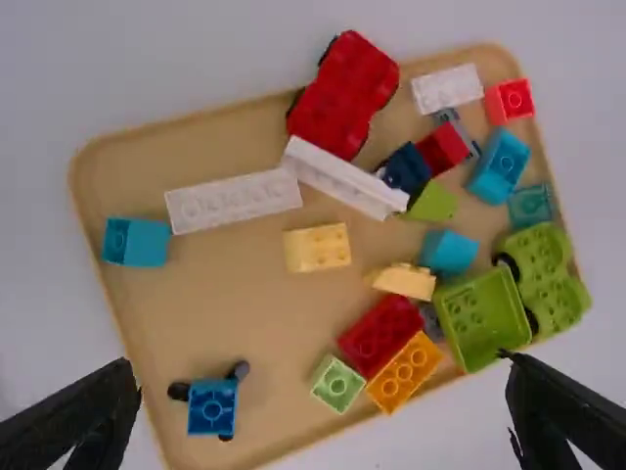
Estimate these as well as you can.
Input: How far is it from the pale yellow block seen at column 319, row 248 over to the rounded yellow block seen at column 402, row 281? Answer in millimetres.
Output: 67
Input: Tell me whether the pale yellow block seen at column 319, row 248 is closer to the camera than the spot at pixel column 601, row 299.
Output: Yes.
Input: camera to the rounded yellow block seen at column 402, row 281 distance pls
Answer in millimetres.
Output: 287
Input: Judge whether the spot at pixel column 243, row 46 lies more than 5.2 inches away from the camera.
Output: Yes.
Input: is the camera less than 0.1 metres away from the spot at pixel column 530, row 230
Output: No.
